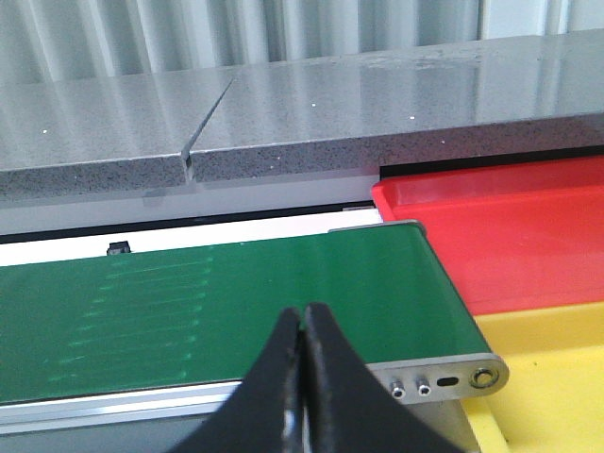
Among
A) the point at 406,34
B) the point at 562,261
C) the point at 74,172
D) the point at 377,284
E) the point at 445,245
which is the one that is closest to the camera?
the point at 377,284

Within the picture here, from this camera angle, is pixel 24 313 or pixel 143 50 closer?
pixel 24 313

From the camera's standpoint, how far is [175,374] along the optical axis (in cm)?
26.1

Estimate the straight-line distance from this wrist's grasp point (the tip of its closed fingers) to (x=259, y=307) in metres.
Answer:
0.19

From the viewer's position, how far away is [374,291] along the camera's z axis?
1.012 feet

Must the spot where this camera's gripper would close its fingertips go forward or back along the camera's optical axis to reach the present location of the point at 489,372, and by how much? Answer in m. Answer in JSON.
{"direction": "forward", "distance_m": 0.134}

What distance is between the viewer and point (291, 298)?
0.31m

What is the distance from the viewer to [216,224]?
56.8 centimetres

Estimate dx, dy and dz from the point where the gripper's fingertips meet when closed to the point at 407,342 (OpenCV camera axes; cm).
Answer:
(5.8, 4.0, 14.7)

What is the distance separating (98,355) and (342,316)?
14.9 cm

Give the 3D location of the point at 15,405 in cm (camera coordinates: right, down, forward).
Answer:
(-15.4, 10.3, 25.4)

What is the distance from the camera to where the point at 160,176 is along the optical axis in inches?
20.66

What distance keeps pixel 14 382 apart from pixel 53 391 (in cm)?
2.8

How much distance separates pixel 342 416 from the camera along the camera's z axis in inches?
2.69

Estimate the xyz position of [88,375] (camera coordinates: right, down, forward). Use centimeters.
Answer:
(-12.0, 9.1, 26.7)

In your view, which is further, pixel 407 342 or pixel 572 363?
pixel 572 363

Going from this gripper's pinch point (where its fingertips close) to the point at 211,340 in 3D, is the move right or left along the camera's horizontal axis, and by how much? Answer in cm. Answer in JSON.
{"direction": "left", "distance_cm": 5.6}

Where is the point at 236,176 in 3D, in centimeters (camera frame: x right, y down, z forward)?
(-7.2, -4.5, 53.0)

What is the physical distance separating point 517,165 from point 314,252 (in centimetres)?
31.8

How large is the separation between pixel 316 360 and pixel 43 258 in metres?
0.54

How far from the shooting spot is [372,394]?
0.244ft

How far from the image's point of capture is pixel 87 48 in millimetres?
1081

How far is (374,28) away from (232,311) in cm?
94.0

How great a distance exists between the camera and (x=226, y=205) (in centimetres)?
57.0

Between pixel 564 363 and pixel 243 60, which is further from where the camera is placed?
pixel 243 60

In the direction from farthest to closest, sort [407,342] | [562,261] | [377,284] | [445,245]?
[445,245] → [562,261] → [377,284] → [407,342]

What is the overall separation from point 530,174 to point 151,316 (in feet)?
1.48
